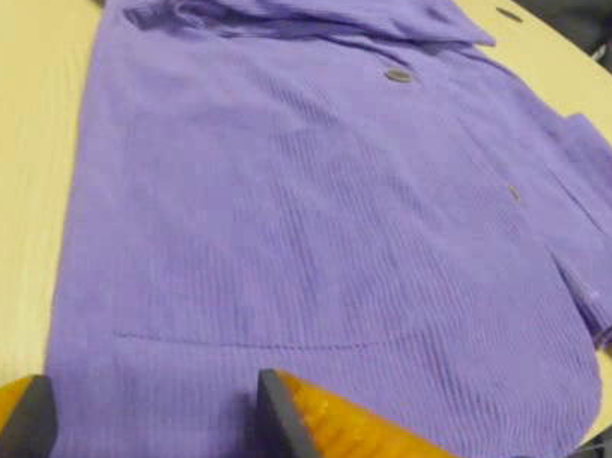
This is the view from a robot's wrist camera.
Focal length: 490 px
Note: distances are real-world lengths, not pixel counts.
What distance separates point (x=351, y=98) from point (x=221, y=254)? No need to be exact.
I get 7 in.
Any idea how far point (x=84, y=424) is from the purple button-front garment near (x=310, y=204)? No need to be exact.
Somewhere around 6 in.
whats closer to the camera point (x=277, y=126) or point (x=221, y=254)
The closer one is point (x=221, y=254).
The purple button-front garment near (x=310, y=204) or point (x=178, y=230), farther from camera?
I'd go with the purple button-front garment near (x=310, y=204).
How much greater is the camera distance to point (x=567, y=104) than to point (x=29, y=126)? No need to be exact.
11 in more distance.
What's the depth of point (x=351, y=98) in this frame? No need to be exact.
I'd say 13 in.
How far into the scene is point (x=84, y=424), counting from the camera? No need to be exact.
About 6 in from the camera.
Measure how far point (x=29, y=126) and point (x=277, y=126) are from each other. No need to be exact.
6 in or so.
